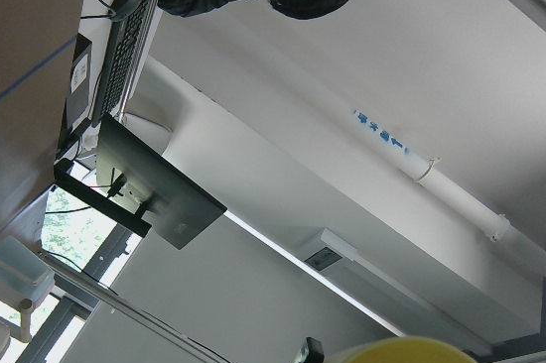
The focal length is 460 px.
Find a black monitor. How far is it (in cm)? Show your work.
Position in the image: (152, 188)
Edges: (97, 147), (201, 230)
Apparent size = sqrt((201 - 97)**2 + (230 - 147)**2) = 133 px
True size ~ 31.2 cm
Depth = focal length * true size / apparent size = 460 * 31.2 / 133 = 107.9 cm
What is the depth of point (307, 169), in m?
2.37
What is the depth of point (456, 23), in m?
2.21
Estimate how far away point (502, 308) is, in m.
2.57
